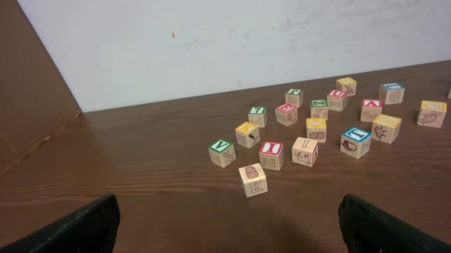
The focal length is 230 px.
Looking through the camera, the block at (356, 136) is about 0.325 meters away.
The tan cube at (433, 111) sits 0.344 meters from the camera.
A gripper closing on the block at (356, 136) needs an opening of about 0.041 meters.
